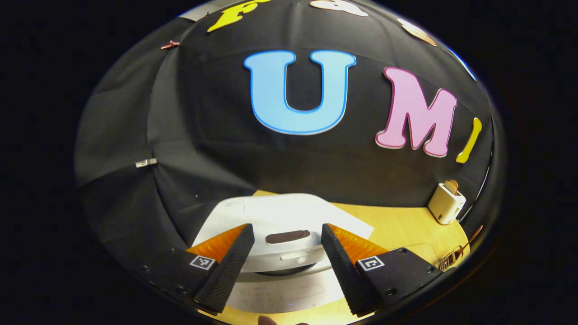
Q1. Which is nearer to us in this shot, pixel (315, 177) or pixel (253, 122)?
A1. pixel (253, 122)

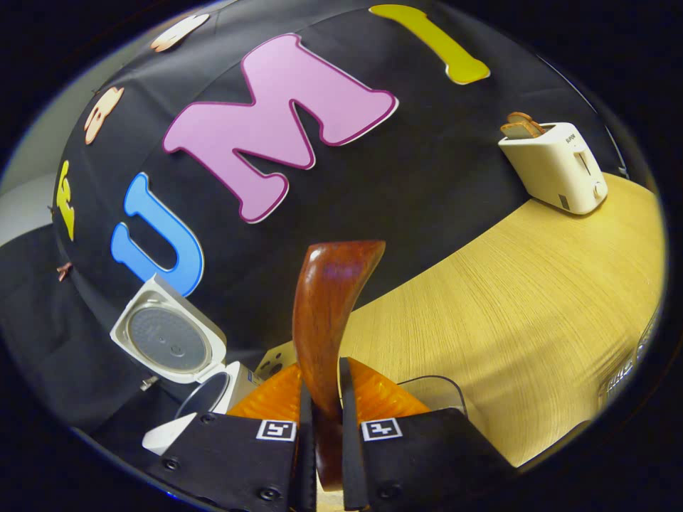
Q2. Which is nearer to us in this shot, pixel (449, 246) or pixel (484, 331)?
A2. pixel (484, 331)

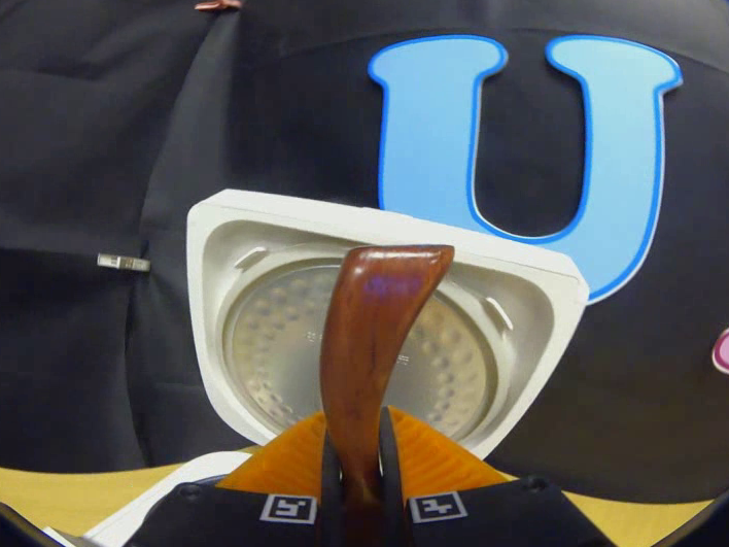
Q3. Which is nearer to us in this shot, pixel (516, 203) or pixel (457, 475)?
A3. pixel (457, 475)

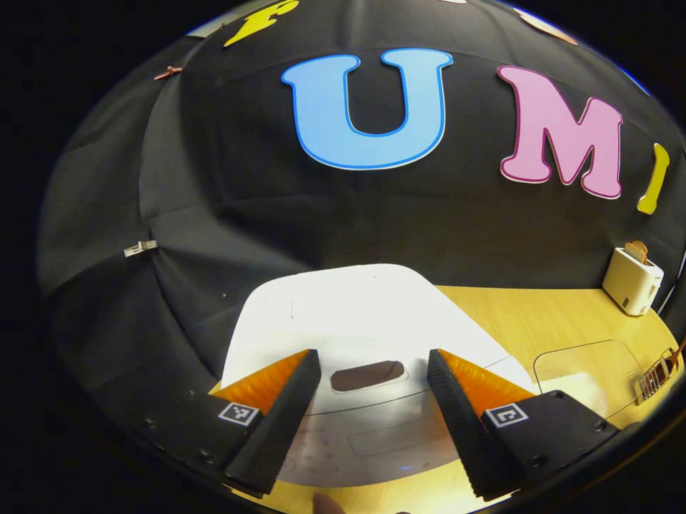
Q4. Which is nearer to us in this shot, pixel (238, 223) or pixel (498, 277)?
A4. pixel (498, 277)

